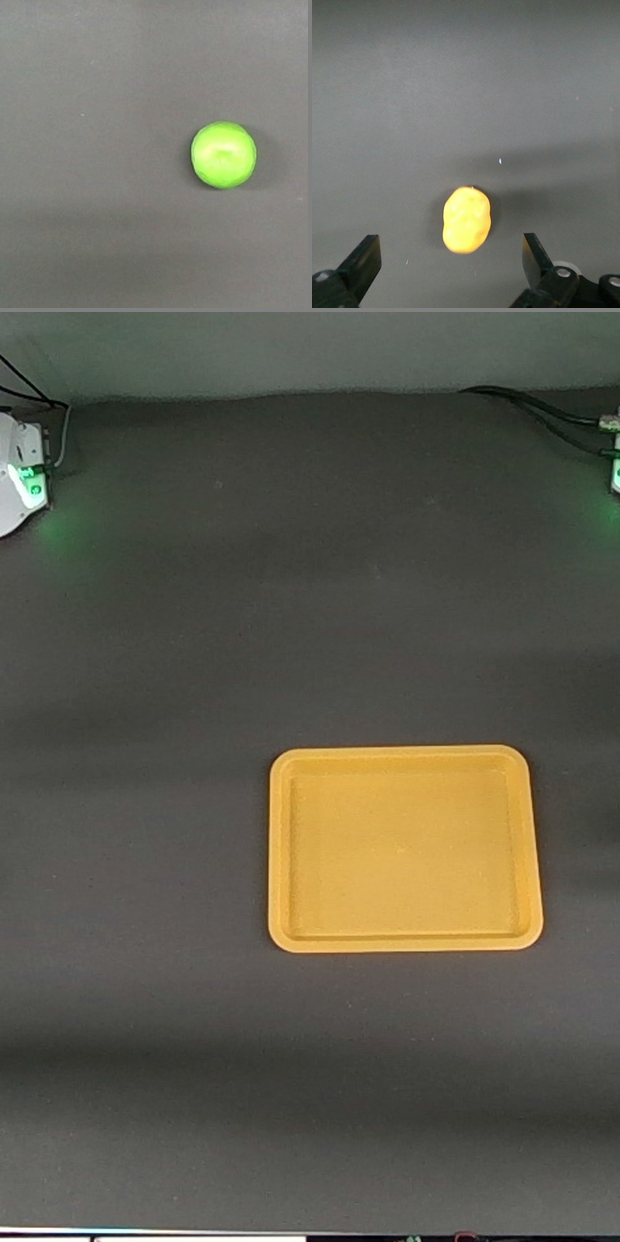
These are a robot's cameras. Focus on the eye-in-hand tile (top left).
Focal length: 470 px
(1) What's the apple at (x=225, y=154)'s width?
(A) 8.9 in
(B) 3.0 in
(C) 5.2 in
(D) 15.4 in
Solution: B
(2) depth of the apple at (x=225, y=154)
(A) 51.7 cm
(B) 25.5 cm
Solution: A
